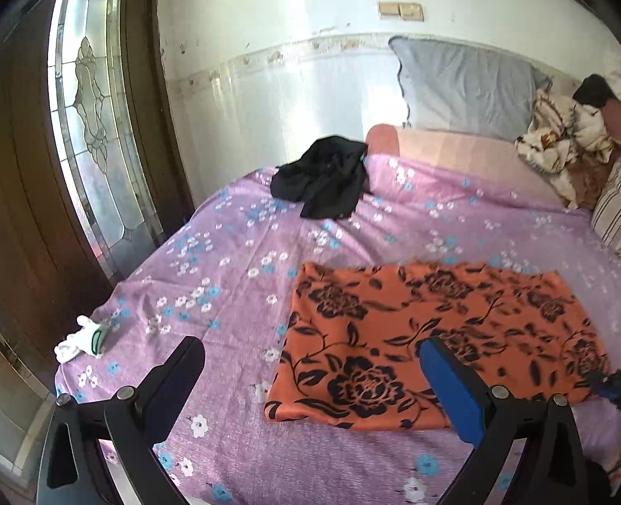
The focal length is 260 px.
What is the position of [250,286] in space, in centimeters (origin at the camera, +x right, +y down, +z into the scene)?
(-10.1, 5.7, 42.1)

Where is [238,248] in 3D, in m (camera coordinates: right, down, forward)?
(-0.156, -0.009, 0.542)

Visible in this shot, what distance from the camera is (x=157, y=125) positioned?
2.915ft

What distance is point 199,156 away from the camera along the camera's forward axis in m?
1.14

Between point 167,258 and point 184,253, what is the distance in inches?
1.76

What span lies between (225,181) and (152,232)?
44.3 centimetres

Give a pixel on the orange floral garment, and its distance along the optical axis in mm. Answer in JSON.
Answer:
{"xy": [428, 328], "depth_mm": 273}

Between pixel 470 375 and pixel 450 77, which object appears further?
pixel 450 77

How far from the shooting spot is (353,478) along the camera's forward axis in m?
0.16

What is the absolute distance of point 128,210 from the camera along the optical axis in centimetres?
81.6

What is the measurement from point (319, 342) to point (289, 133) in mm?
950

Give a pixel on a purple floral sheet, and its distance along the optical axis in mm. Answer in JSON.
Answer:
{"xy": [237, 278], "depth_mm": 445}

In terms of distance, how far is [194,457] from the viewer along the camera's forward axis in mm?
179

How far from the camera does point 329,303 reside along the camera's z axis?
0.32 m

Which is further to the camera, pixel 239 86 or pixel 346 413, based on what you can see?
pixel 239 86

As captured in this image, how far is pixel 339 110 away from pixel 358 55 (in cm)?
24.9

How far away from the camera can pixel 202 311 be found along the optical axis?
1.225ft

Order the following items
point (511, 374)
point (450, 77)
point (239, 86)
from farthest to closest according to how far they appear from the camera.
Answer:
point (239, 86), point (450, 77), point (511, 374)

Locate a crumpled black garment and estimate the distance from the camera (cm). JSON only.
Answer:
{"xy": [324, 177], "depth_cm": 66.4}

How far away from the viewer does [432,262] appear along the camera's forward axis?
429mm
